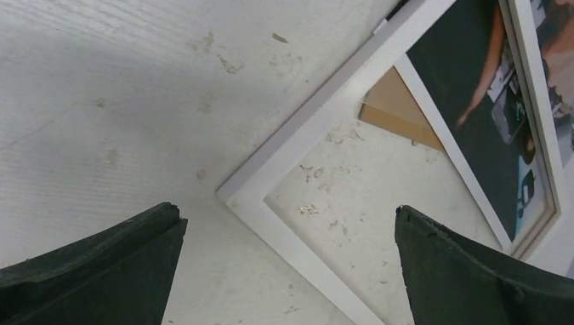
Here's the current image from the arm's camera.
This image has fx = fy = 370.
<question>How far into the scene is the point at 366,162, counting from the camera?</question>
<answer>About 334 mm</answer>
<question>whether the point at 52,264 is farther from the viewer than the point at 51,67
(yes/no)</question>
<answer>No</answer>
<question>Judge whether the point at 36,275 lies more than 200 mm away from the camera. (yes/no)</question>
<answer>No</answer>
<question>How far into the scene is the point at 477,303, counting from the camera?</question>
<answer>About 77 mm</answer>
